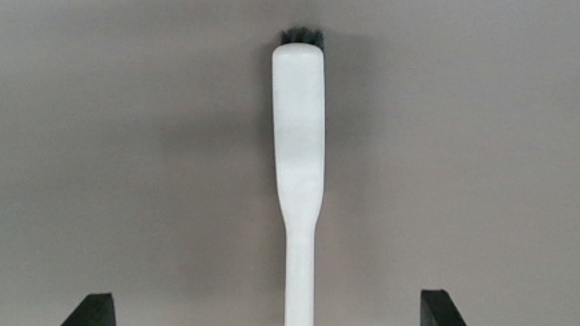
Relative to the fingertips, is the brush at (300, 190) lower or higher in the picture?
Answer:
higher
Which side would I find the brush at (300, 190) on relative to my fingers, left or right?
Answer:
right
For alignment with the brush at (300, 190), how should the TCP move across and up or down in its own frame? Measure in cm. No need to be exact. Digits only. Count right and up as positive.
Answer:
(1, -3)
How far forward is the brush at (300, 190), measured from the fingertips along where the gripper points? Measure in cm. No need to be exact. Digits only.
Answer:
25
